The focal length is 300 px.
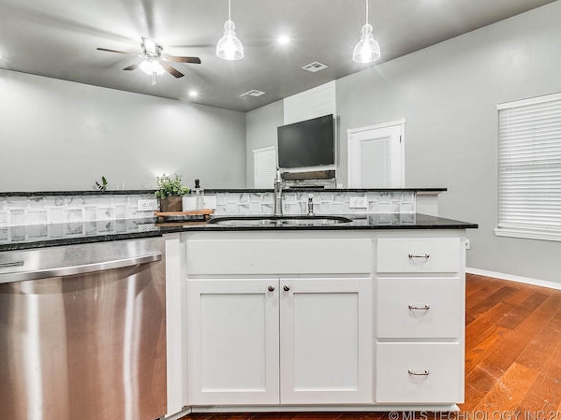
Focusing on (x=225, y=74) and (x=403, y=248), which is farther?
(x=225, y=74)

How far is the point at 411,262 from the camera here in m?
1.22

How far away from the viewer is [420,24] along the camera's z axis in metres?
3.28

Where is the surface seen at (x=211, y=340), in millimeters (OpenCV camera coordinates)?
(-289, 547, 1248)

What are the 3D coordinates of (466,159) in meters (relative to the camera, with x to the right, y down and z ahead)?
(2.19, -0.59, 3.46)

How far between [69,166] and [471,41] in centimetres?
604

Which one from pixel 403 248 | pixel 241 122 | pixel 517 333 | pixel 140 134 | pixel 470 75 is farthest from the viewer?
pixel 241 122

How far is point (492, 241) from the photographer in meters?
3.31

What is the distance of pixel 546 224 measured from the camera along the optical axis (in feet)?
9.67

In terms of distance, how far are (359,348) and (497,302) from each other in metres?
2.05

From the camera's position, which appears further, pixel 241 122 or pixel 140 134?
pixel 241 122

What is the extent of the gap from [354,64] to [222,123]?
3.37 metres

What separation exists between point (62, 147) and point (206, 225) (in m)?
4.99

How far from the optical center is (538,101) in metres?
2.93

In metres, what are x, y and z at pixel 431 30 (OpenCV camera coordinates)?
(1.75, -2.08, 3.39)

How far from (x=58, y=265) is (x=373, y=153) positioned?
13.8ft

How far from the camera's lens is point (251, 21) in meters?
3.26

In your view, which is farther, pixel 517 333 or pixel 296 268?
pixel 517 333

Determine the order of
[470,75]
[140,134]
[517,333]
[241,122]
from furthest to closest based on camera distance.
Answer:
[241,122]
[140,134]
[470,75]
[517,333]

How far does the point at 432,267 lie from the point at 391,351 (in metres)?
0.39

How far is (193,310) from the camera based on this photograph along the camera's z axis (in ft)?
4.05

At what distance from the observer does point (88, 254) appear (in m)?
1.02

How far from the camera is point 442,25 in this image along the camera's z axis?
329 cm
